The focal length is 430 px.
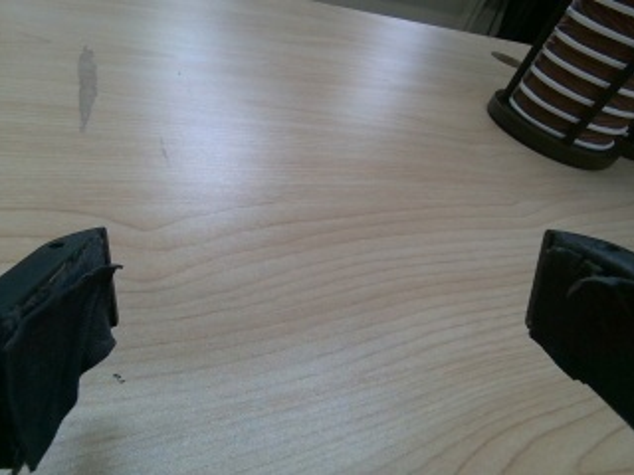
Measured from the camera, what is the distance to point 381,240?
0.659 ft

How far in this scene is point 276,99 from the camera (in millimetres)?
273

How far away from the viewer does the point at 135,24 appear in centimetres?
29.2

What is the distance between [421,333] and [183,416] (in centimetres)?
9.2

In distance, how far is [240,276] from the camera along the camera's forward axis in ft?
0.517

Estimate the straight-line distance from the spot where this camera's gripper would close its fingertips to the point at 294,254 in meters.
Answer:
0.062

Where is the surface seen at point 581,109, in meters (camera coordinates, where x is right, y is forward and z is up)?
(0.189, 0.326, 0.092)

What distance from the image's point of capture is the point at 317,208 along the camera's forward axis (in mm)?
203

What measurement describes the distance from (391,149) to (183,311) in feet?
0.585

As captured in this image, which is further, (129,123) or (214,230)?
(129,123)

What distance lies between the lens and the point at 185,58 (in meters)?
0.276

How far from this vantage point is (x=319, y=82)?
0.316 m

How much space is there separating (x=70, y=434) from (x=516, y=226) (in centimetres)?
23.3

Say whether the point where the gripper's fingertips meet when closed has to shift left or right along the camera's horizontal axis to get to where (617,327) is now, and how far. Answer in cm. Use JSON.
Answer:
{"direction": "right", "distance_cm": 4.9}

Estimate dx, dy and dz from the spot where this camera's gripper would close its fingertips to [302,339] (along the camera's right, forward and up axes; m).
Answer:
(-0.004, 0.032, -0.027)

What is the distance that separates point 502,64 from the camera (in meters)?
0.524

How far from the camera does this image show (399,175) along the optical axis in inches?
9.85

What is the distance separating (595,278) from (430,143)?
230mm

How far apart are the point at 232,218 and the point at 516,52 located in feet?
1.856

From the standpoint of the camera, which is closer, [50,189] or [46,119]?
[50,189]

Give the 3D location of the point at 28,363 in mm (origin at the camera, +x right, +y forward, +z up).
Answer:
(-42, 58, -18)

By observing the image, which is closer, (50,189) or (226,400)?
(226,400)

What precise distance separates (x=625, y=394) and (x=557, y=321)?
0.052 feet

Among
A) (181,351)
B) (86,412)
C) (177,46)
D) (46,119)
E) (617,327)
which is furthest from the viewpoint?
(177,46)

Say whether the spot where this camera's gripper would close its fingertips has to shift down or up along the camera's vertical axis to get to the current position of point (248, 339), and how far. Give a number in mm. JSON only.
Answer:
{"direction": "down", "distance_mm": 26}

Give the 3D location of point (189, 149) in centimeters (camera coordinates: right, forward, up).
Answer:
(-6.2, 20.5, 4.3)

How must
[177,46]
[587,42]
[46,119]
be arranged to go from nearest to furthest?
[46,119]
[177,46]
[587,42]
